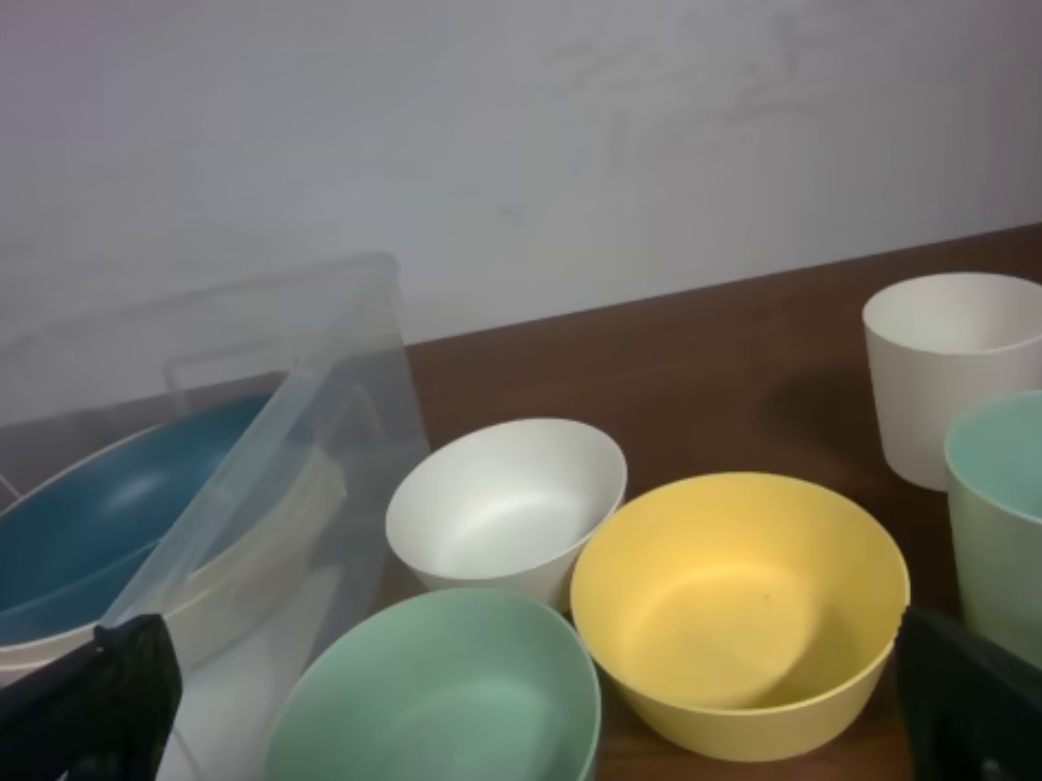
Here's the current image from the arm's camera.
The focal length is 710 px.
Query: To turn away from the yellow bowl at pixel (740,578), should the wrist camera pan right or left?
Result: Left.
Query: After spinning the image half a turn, is the yellow bowl at pixel (740,578) on the right-hand side?
Result: No.
Query: Should a rope on the container at pixel (288,338) be pulled rightwards to centre it in the frame?
Result: Yes.
